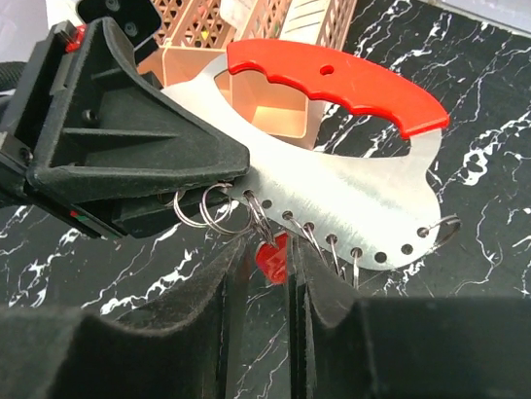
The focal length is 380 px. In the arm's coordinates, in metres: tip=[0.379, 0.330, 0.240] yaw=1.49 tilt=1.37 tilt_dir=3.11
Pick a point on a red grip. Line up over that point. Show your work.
Red grip: pixel (329, 75)
Going straight down, the gripper lands at: (328, 332)
Offset right in the picture ≈ 0.030 m
Offset up in the picture ≈ 0.074 m
Picture right, in the arm's axes = (cos(yaw), sin(yaw)) = (cos(1.49), sin(1.49)) = (0.081, 0.997)
Picture up, in the arm's axes = (-sin(yaw), cos(yaw)) = (-0.997, 0.081)
Move = offset right · picture right + offset up · picture up = 0.030 · (0.081, 0.997) + 0.074 · (-0.997, 0.081) = (-0.071, 0.036) m
Target = tip + move = (0.379, 0.330) + (-0.071, 0.036) = (0.308, 0.366) m
Length of the move = √((-0.071)² + 0.036²) = 0.080 m
Lined up before the move (within 0.02 m)? 0.080 ≥ 0.02, so no
